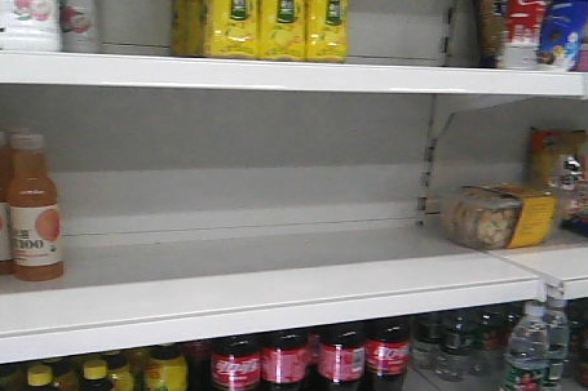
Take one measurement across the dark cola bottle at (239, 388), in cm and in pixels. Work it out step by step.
True span ≈ 6.9 cm
Endpoints: (212, 388), (256, 388)
Span in the image = 256 - 212 = 44 px
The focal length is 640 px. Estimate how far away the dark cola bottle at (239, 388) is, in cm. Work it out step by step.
Distance = focal length * true span / span in the image = 640 * 6.9 / 44 = 100.4 cm
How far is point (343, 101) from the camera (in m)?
1.128
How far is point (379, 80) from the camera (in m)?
0.770
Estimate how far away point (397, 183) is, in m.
1.222
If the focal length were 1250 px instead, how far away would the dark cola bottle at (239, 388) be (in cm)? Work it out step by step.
Distance = focal length * true span / span in the image = 1250 * 6.9 / 44 = 196.0 cm
